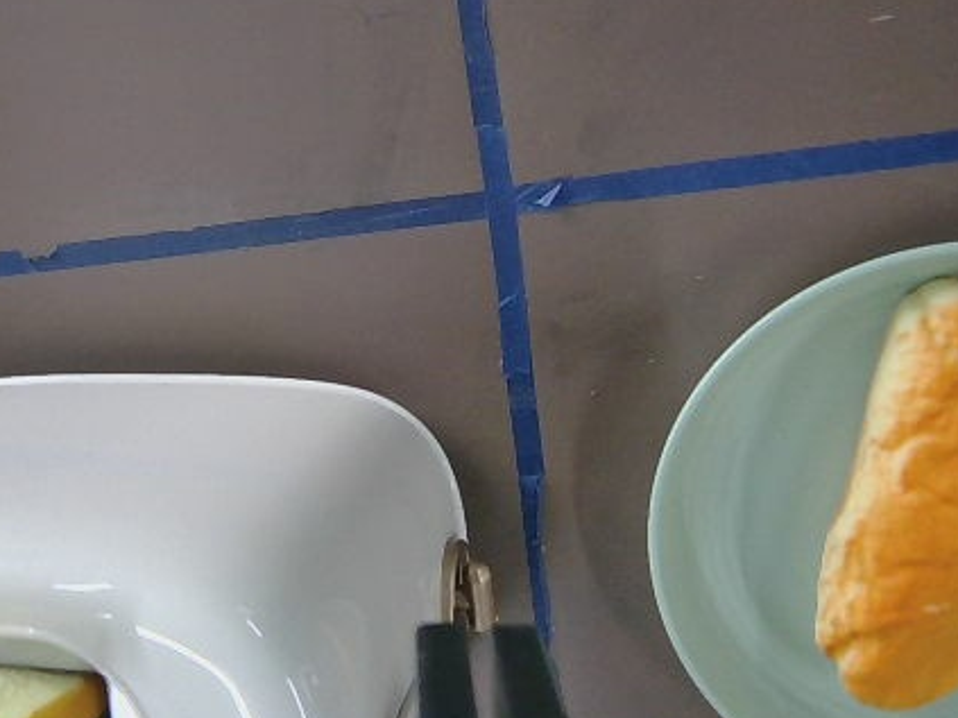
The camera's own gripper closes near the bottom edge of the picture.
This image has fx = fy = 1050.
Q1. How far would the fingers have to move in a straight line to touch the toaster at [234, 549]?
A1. 11.5 cm

